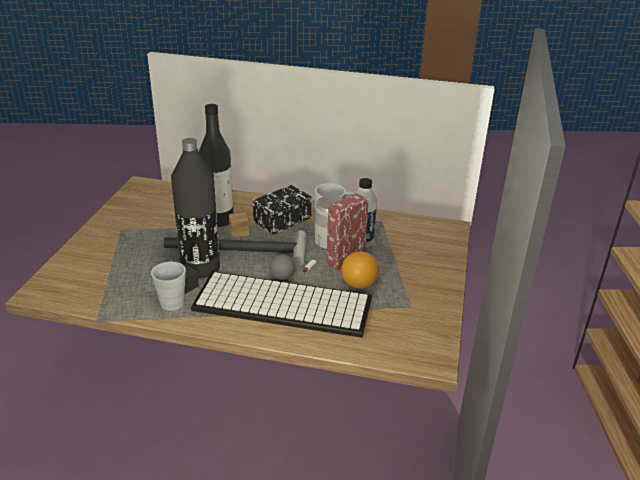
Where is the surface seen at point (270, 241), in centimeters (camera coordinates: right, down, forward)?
(-11.6, 0.4, 158.9)

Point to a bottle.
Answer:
(195,211)

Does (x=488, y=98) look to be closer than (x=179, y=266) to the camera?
No

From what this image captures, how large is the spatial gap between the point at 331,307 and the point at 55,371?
130.0 cm

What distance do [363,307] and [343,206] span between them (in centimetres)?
22.7

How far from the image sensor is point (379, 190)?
1.972 m

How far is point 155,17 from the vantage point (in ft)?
11.970

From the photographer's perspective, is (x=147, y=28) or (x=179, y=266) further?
(x=147, y=28)

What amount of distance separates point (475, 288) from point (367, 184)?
132.7 centimetres

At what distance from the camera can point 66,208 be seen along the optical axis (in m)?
3.167

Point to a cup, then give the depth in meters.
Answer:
[169,289], 1.366 meters

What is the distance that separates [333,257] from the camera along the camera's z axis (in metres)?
1.530

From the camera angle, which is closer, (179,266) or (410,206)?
(179,266)

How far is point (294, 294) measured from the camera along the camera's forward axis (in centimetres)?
143.8

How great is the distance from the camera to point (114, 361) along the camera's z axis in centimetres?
232.5

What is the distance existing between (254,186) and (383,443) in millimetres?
870

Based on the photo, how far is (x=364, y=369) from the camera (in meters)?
1.287

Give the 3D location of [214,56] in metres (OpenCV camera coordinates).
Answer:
(-0.585, -1.018, 3.771)

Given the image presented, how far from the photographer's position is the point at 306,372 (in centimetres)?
230.3
